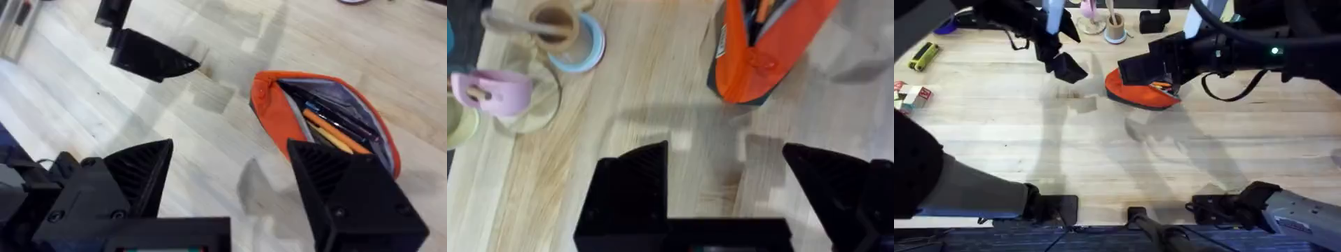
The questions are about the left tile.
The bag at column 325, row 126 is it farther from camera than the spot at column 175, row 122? nope
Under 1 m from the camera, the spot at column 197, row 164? yep
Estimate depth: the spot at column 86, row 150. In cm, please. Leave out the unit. 52.0
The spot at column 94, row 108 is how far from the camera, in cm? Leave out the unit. 53.0
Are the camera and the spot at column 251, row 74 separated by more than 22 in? nope
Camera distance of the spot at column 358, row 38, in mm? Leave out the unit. 397
